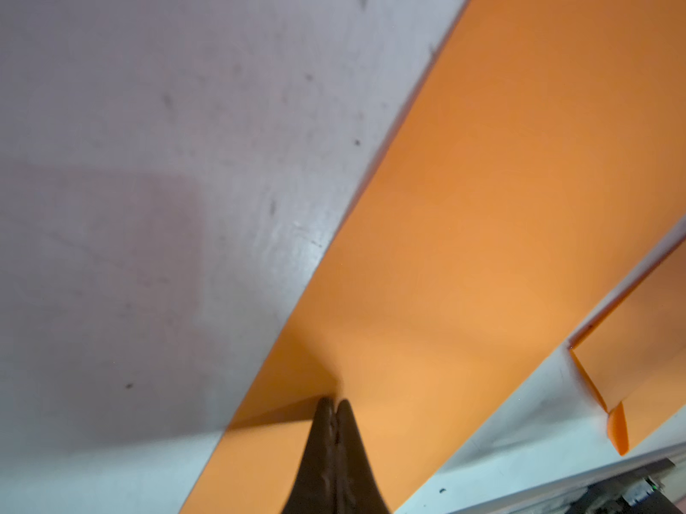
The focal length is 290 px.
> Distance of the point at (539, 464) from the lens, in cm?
21.8 cm
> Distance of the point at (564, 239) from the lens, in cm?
9.6 cm
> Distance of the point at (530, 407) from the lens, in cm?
16.2 cm
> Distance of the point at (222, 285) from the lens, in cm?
6.5 cm
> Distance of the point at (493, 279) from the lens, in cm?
9.5 cm
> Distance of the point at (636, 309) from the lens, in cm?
14.2 cm
